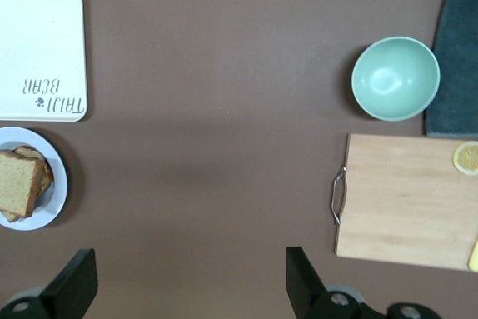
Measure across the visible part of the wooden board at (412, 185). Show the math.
Actual size: about 23.6 cm
Opposite edges: (404, 262), (418, 137)
Size in the image = sqrt((418 - 404)^2 + (262 - 137)^2) = 126 px
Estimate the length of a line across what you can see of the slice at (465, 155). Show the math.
Actual size: about 5.4 cm
Opposite edges: (465, 142), (465, 173)
Size in the image = 173 - 142 = 31 px
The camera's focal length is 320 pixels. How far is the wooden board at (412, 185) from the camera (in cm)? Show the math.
Distance from the camera = focal length * actual size / size in the image = 320 * 23.6 / 126 = 59.9 cm
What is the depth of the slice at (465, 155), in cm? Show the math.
Distance from the camera = focal length * actual size / size in the image = 320 * 5.4 / 31 = 55.7 cm
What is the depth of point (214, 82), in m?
0.604
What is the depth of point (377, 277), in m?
0.615
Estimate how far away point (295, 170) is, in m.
0.609
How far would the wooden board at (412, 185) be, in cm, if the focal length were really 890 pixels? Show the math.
Distance from the camera = focal length * actual size / size in the image = 890 * 23.6 / 126 = 166.7 cm
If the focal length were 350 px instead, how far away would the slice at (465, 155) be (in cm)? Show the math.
Distance from the camera = focal length * actual size / size in the image = 350 * 5.4 / 31 = 61.0 cm
